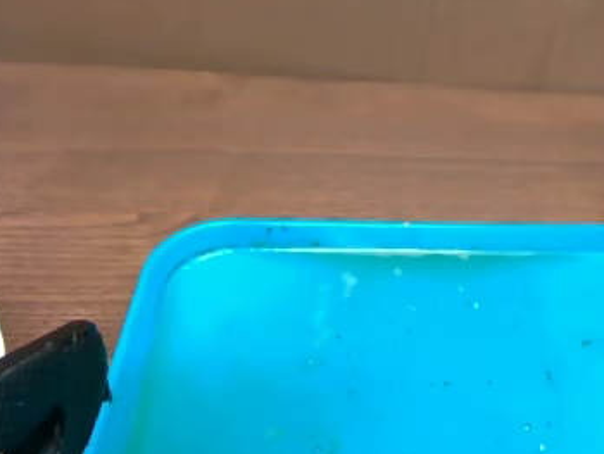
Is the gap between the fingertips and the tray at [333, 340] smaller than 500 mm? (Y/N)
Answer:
Y
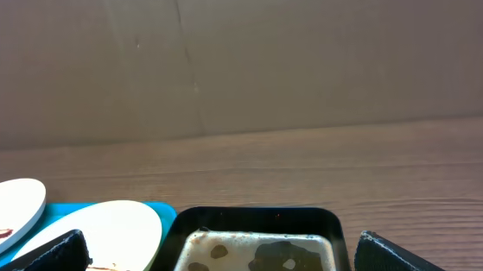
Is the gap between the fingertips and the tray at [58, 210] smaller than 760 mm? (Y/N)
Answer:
Y
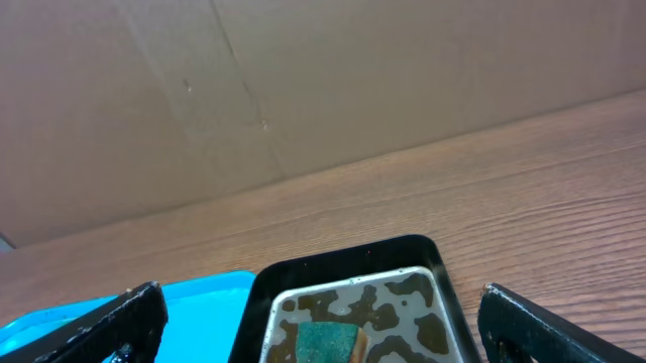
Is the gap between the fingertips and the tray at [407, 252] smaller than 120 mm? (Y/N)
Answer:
N
